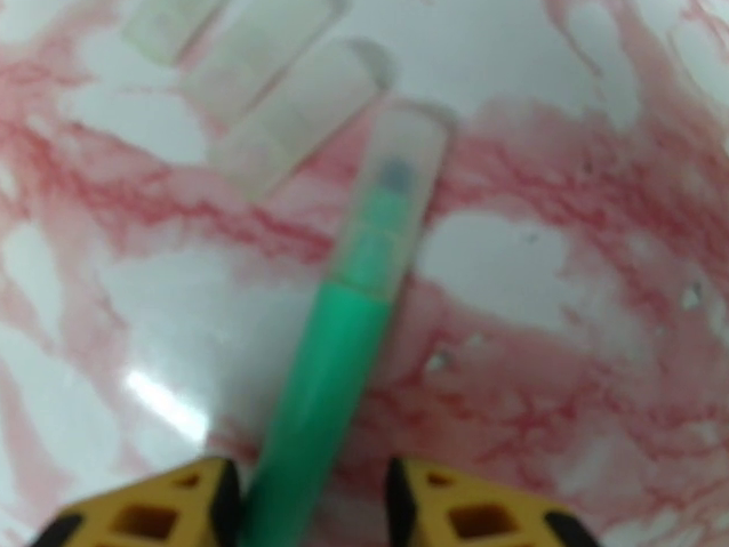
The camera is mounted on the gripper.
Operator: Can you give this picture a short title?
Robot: Gripper over a capped green pen
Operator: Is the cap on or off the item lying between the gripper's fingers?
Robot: The cap is on.
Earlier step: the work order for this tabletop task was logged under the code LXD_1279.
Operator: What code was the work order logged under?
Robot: The work order was logged under the code LXD_1279.
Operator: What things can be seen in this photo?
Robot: A green pen with a clear cap, some pale translucent pieces, and two yellow and black gripper fingers on a red and white marbled surface.
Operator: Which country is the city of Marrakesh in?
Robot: Marrakesh is in Morocco.
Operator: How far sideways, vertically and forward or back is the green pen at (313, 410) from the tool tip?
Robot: 0.00m left / 0.02m up / 0.01m forward
